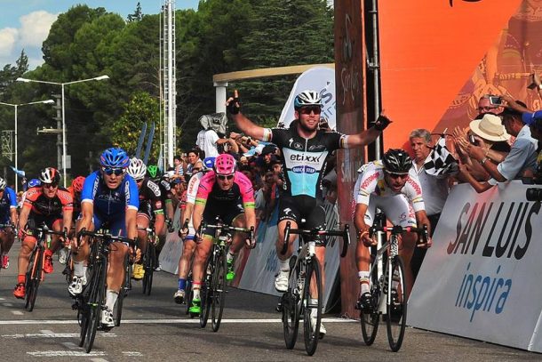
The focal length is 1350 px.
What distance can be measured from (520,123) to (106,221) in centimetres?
421

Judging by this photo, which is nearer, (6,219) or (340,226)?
(340,226)

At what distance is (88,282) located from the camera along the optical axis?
1202 centimetres

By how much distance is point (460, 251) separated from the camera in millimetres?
13195

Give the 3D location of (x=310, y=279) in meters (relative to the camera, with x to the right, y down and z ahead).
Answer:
(0.34, 0.85, 11.58)

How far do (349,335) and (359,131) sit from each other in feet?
9.23

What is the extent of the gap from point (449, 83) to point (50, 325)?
17.7 ft

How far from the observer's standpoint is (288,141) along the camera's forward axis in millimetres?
12617

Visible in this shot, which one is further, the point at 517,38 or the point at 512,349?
the point at 517,38

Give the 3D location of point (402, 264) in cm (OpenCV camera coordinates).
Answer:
(112, 71, 1147)

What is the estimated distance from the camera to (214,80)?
4812cm

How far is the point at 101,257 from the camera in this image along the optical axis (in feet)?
39.0

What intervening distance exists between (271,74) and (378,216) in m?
34.5

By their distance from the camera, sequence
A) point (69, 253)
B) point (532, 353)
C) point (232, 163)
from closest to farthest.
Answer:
point (532, 353)
point (232, 163)
point (69, 253)

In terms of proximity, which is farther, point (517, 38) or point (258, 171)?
point (258, 171)

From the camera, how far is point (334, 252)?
16.5 meters

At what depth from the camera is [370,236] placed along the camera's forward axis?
11.8 meters

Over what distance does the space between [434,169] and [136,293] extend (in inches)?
275

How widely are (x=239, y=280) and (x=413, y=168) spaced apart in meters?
9.29

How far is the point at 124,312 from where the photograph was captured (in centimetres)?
1602

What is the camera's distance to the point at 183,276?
51.1ft

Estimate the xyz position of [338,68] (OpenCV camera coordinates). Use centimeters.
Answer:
(78, -132, 1577)

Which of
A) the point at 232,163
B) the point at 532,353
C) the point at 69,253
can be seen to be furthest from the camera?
the point at 69,253
